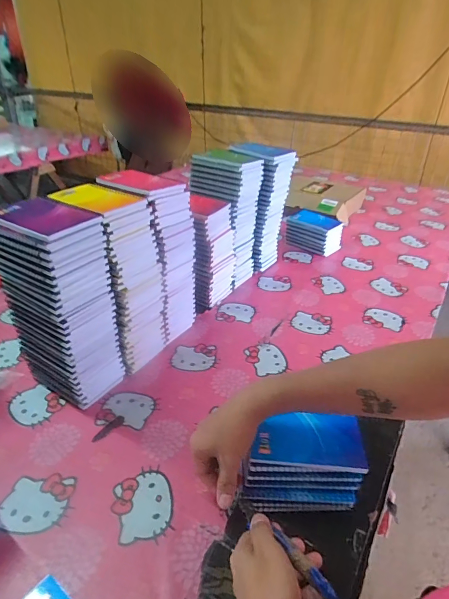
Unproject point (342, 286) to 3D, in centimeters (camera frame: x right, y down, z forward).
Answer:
(28.6, -3.3, 92.0)

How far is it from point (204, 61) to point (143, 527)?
262.6 centimetres

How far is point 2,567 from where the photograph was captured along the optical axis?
0.405 meters

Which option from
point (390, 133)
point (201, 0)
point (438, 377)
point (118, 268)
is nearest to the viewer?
point (438, 377)

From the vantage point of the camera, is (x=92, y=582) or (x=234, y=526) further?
(x=234, y=526)

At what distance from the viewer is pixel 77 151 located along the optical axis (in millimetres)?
2572

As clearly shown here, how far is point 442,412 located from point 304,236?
76.4 cm

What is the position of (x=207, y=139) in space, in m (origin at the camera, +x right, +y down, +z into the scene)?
(-0.097, -0.908, 2.142)

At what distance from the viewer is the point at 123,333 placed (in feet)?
1.982

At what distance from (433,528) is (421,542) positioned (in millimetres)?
81

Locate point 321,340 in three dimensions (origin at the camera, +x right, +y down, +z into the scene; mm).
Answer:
(190, 81, 740)

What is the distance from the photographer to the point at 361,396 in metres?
0.382

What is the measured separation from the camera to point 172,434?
547 mm

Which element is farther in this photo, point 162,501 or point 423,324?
point 423,324

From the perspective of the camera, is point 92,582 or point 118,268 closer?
point 92,582

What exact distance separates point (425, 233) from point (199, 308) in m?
0.856

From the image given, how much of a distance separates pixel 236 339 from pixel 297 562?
0.402 metres

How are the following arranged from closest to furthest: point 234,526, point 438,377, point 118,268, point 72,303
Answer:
point 438,377 → point 234,526 → point 72,303 → point 118,268

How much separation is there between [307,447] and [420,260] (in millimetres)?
815

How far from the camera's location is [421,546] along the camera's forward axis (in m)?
1.276

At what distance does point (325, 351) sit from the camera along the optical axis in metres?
0.713

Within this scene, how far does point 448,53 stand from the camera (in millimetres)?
1445

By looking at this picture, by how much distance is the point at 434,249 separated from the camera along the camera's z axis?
112.8cm
